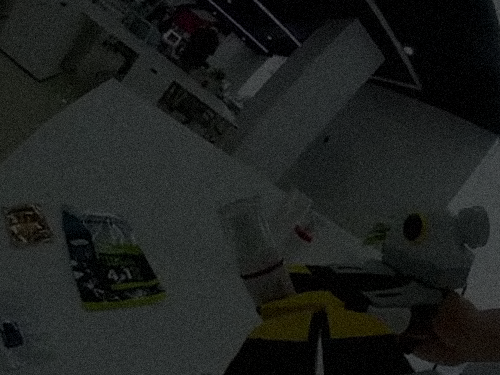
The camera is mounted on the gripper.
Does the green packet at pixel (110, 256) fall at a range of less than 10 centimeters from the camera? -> No
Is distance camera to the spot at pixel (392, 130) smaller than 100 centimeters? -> No
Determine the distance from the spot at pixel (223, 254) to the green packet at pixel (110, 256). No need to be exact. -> 25 centimeters
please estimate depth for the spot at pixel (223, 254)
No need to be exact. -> 51 centimeters
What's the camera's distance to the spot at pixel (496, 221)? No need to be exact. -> 169 centimeters
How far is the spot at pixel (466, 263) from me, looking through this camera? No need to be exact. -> 16 centimeters
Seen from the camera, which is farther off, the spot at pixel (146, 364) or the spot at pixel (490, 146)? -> The spot at pixel (490, 146)
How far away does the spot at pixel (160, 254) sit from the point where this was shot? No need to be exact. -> 39 centimeters
